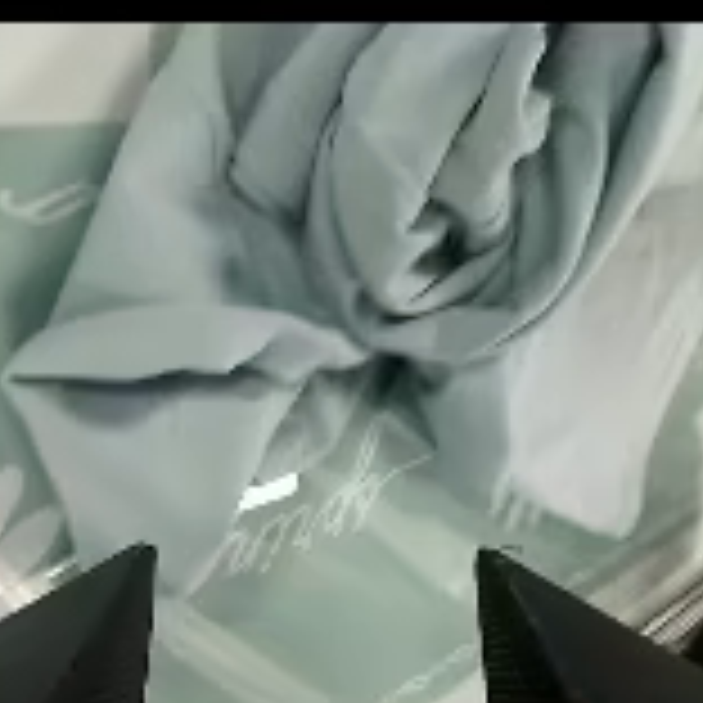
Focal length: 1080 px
- The point at (x=227, y=651) from the point at (x=543, y=101), distance?
[A] 37 centimeters [B] 20 centimeters
- B
- The point at (x=263, y=268) from the point at (x=6, y=457), distance?
[A] 15 centimeters [B] 9 centimeters
- B
- The point at (x=29, y=412) from the point at (x=425, y=223), distance?
[A] 11 centimeters [B] 7 centimeters
- A
- Need the farther of the point at (x=655, y=506) and the point at (x=263, y=268) from the camera.
[A] the point at (x=263, y=268) [B] the point at (x=655, y=506)
- B
- Estimate the distance between the camera and the point at (x=6, y=457).
[A] 27 centimeters [B] 82 centimeters [C] 56 centimeters [D] 39 centimeters
- A
- How far does the camera sit from the point at (x=227, y=651)?
[A] 116 centimeters [B] 35 centimeters [C] 64 centimeters
- B
- Can you tell how far the point at (x=29, y=412) is from the camera?
[A] 52 centimeters [B] 26 centimeters [C] 105 centimeters
- B
- How far does the point at (x=543, y=101) lie from the point of view of this shot?
[A] 59 centimeters [B] 28 centimeters [C] 122 centimeters [D] 14 centimeters
- B
